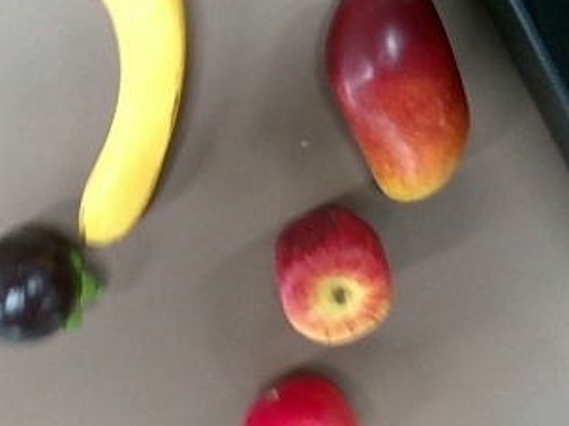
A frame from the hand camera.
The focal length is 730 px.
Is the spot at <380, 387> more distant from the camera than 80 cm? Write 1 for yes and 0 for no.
0
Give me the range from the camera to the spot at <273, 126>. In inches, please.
16.3 in
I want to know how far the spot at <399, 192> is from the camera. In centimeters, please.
39.4 cm
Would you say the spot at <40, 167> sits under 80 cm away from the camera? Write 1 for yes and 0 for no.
1
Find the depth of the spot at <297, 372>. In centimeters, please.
48.7 cm
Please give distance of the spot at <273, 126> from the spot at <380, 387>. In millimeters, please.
200 mm
